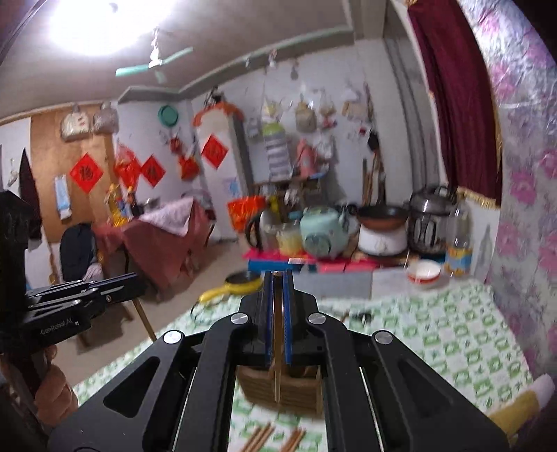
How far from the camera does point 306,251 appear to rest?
1067 millimetres

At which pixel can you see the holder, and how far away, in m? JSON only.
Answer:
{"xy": [299, 393], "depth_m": 0.244}

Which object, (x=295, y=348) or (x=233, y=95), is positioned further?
(x=233, y=95)

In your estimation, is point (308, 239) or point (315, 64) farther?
point (315, 64)

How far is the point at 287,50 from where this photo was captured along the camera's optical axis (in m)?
1.82

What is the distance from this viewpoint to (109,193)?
51.17 inches

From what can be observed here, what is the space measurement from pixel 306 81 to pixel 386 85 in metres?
0.93

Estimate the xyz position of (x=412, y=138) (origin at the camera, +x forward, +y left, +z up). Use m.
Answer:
(1.740, -1.340, 0.850)

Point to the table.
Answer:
(453, 334)

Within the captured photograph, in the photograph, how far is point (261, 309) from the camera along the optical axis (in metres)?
0.09

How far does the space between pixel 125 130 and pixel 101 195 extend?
2.909 ft

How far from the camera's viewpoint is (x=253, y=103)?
2.42 m

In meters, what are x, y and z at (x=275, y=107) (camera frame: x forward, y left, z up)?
(2.343, 0.043, 1.395)

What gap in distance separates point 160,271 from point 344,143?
2.25 metres

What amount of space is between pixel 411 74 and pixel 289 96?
144.9 cm

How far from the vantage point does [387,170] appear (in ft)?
6.46

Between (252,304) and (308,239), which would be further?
(308,239)

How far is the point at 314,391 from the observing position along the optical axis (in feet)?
0.77

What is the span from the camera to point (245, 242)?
2.16m
